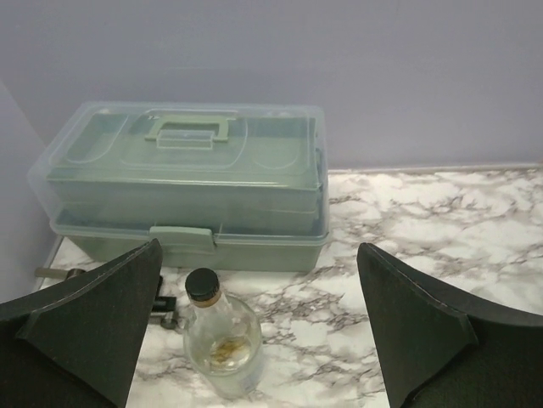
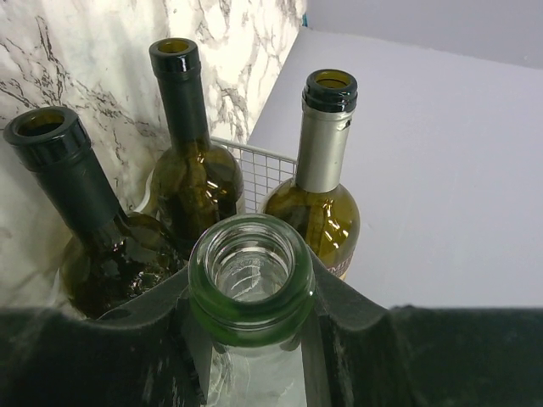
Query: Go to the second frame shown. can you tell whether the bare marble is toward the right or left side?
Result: Left.
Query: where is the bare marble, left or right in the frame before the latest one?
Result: Right.
